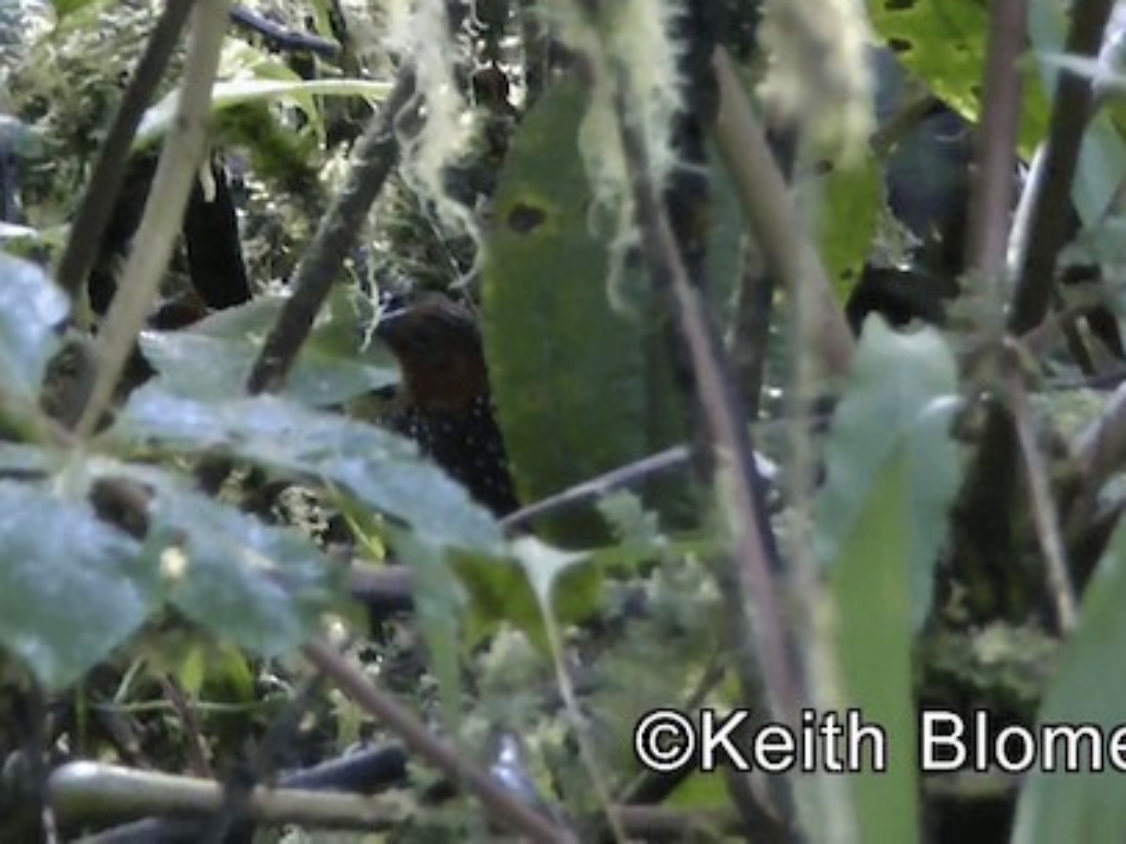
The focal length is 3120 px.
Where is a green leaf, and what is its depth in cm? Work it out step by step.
Pixel: (565, 319)
Opposite edges: (538, 103), (593, 474)
Apparent size = sqrt((593 - 538)**2 + (474 - 103)**2) = 375 px
Real size ~ 13.9 cm
Distance = focal length * real size / apparent size = 3120 * 13.9 / 375 = 115.6 cm
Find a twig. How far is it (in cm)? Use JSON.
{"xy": [366, 167], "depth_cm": 116.7}
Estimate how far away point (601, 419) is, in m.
1.157
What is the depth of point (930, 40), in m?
1.308
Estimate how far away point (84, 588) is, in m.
0.854
